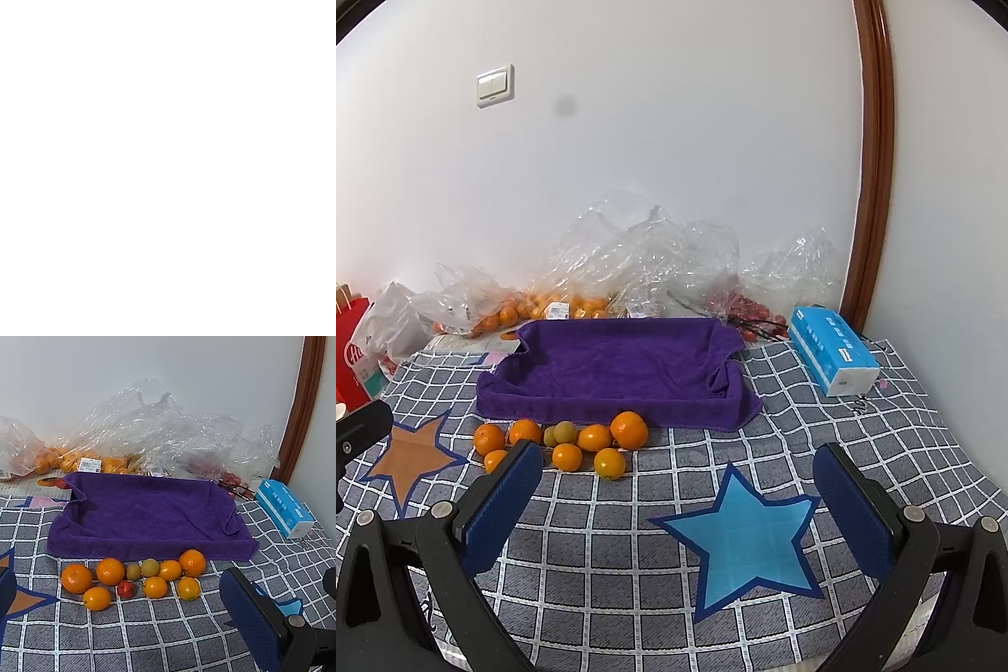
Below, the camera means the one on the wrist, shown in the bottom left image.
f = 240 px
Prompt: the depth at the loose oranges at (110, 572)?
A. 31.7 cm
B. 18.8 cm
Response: A.

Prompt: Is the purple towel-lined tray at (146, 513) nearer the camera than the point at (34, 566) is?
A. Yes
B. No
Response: B.

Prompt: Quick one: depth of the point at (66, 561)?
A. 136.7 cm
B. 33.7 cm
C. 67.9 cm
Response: B.

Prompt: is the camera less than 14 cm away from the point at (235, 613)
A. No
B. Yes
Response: B.

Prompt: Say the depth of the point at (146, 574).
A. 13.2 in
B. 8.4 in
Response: A.

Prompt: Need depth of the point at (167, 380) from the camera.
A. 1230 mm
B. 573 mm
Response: B.

